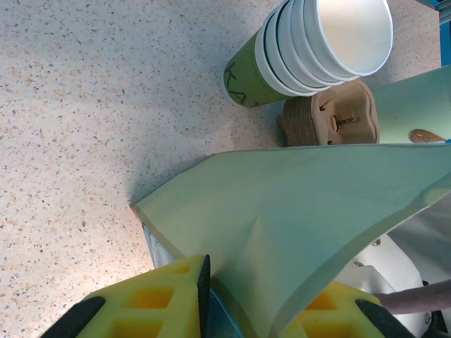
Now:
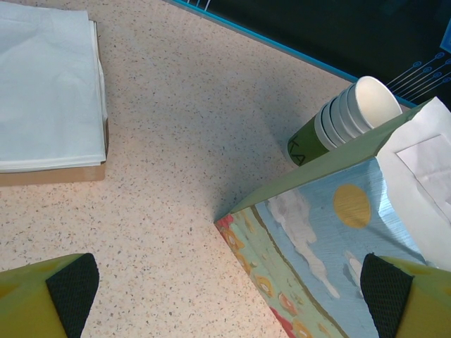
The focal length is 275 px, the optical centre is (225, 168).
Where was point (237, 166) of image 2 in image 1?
[147, 118]
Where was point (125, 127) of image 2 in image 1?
out of view
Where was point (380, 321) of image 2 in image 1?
on the gripper
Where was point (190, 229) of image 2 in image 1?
[83, 223]
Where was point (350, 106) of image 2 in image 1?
[307, 25]
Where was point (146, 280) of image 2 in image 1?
[24, 306]
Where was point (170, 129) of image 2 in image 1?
[23, 73]
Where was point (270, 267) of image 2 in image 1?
hidden
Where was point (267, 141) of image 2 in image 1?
[194, 70]
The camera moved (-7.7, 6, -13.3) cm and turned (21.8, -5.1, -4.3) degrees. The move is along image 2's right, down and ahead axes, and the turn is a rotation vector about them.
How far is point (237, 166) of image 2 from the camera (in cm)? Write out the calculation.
Match in image 1: (147, 118)
Lens distortion: small
Corrected for the turn = (147, 118) rotated by (-21.8, 5.1, 4.3) degrees = (173, 219)
Shift in x = 173 - 237 = -64 px
Pixels from centre = 173 - 225 = -52 px
Depth = (focal length * move right - pixels from centre * move ahead) / shift = (275 * (-7.7) - (-52) * (-13.3)) / (-64) = (-2117.5 - 691.6) / (-64) = -2809.1 / (-64) = 43.9 cm
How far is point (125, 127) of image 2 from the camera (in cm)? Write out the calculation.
Match in image 1: out of view, so can't triangulate
Depth: about 38.9 cm
